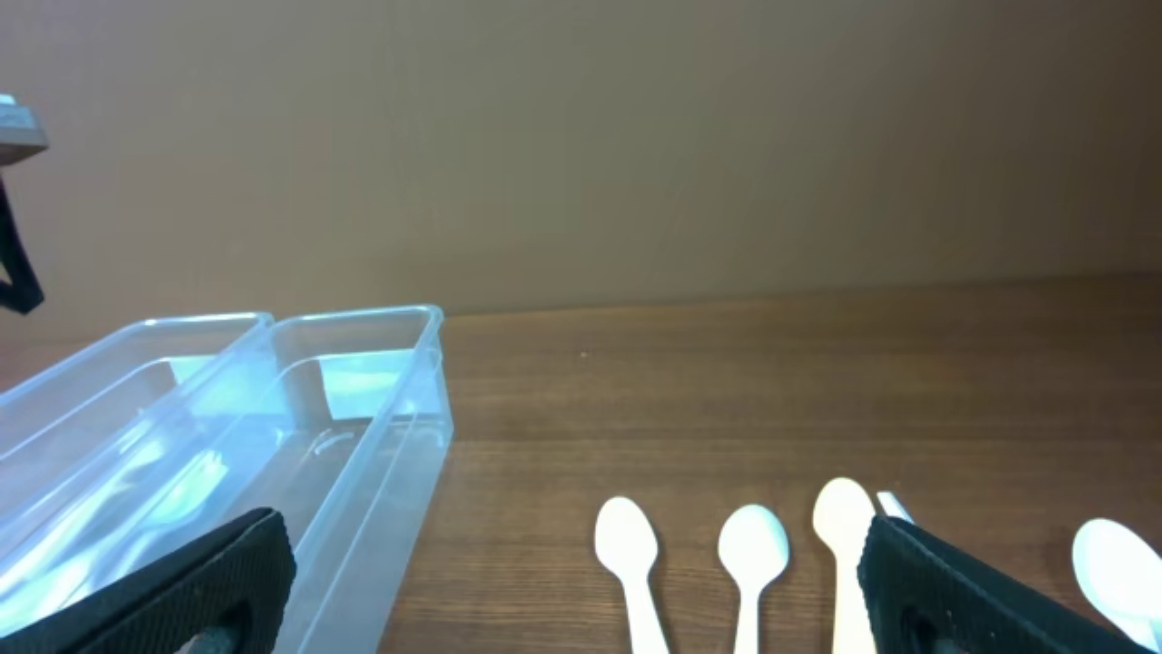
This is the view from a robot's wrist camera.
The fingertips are 19cm off the table.
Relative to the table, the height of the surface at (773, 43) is 24cm.
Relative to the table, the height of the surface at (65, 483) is 3cm.
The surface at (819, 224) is 7cm above the table.
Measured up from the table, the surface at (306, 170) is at 17cm.
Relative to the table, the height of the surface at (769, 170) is 13cm.
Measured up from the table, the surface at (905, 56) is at 22cm.
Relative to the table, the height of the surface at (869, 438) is 0cm.
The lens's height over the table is 26cm.
